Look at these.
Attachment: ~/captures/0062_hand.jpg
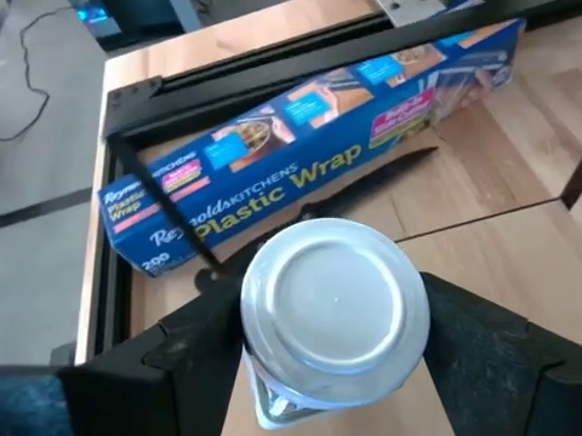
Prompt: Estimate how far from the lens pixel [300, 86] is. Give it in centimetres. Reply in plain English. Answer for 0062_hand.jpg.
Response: Maybe 30.5 centimeters.

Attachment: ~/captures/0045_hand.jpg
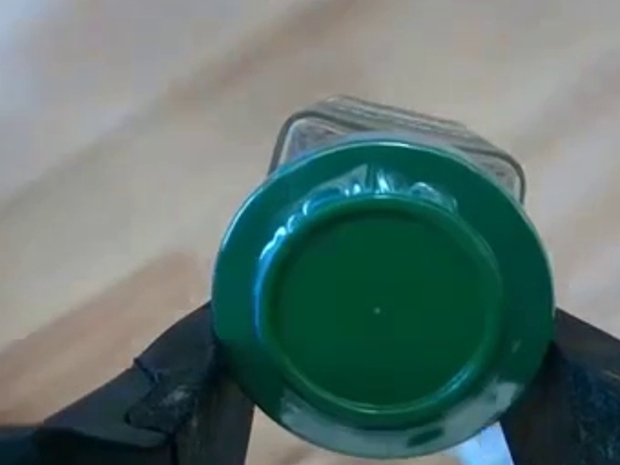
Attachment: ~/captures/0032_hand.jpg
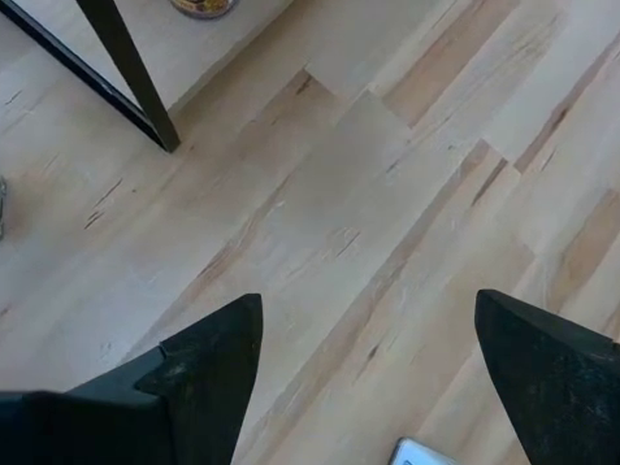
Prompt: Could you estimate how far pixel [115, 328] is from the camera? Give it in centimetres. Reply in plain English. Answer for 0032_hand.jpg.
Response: About 25.7 centimeters from the camera.

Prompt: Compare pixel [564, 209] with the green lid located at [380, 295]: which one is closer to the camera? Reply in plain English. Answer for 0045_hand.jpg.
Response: The nearer one is the green lid located at [380, 295].

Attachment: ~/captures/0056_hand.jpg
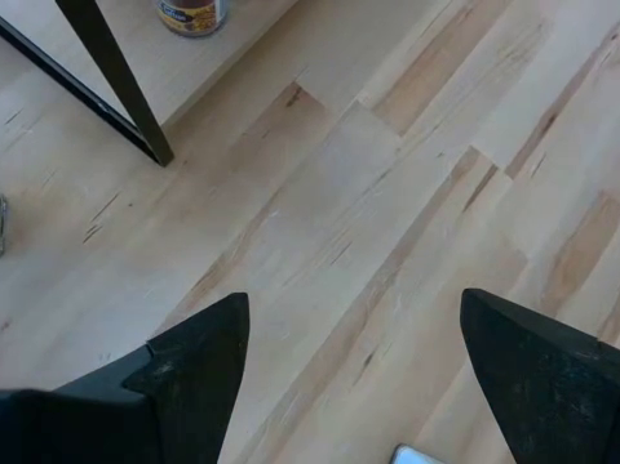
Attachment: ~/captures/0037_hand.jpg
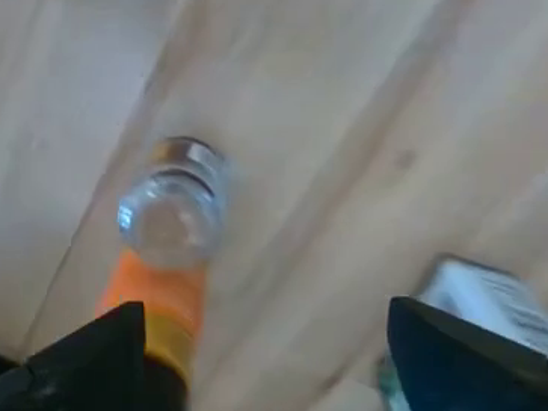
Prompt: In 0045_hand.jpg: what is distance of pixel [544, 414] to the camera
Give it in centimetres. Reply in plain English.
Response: Looks like 7.9 centimeters.

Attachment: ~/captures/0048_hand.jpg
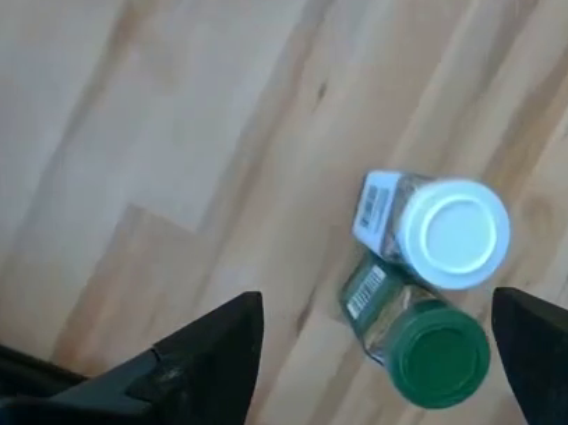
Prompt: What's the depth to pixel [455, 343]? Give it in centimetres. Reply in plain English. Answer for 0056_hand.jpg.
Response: 29.0 centimeters, roughly.

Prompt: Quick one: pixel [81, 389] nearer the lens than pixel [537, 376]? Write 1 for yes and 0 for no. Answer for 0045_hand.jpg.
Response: 0

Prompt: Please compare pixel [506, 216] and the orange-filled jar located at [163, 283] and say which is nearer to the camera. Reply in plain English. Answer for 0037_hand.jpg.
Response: The orange-filled jar located at [163, 283] is nearer the lens.

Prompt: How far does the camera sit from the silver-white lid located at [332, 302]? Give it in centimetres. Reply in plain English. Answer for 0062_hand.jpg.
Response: The camera is 8.8 centimeters from the silver-white lid located at [332, 302].

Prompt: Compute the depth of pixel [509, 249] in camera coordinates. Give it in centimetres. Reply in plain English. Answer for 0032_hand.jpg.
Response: 30.3 centimeters from the camera.

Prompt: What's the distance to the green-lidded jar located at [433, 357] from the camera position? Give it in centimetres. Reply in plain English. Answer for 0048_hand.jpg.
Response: Roughly 18.2 centimeters.

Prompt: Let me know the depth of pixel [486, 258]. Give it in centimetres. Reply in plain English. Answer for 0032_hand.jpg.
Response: It's 30.0 centimeters away.

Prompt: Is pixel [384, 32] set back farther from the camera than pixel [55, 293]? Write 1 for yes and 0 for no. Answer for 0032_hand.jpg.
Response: 1

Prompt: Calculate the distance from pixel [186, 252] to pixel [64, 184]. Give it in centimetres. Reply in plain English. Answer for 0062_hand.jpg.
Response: Just about 158.5 centimeters.

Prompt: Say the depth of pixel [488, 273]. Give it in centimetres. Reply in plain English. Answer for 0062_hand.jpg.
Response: Somewhere near 21.2 centimeters.

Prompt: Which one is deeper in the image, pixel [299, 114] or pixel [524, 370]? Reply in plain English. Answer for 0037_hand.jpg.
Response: Pixel [299, 114] is further.

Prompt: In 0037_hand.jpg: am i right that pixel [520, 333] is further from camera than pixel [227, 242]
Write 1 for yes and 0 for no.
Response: 0

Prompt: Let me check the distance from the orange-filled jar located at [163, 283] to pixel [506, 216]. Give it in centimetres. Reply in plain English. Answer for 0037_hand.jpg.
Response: It's about 16.8 centimeters.

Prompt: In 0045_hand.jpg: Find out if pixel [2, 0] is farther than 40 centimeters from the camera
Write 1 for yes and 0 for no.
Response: 0

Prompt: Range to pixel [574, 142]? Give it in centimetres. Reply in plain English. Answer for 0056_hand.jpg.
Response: 33.4 centimeters, roughly.

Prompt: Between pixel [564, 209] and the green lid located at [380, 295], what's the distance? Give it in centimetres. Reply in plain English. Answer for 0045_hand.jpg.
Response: About 21.7 centimeters.

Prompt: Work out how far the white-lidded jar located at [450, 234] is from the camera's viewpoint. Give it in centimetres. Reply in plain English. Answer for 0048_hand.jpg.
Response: It's about 17.7 centimeters away.

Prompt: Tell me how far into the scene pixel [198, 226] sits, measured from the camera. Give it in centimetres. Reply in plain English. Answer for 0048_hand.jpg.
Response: It's 28.2 centimeters away.

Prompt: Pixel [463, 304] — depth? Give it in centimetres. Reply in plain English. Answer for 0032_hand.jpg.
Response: Maybe 29.2 centimeters.

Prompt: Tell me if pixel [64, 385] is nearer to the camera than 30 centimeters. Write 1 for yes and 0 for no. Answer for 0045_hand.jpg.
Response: 1

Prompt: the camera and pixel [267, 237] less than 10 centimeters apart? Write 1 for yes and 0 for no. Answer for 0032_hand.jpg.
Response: 0

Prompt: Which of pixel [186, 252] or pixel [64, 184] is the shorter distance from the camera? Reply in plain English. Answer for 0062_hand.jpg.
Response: Pixel [186, 252], it seems.

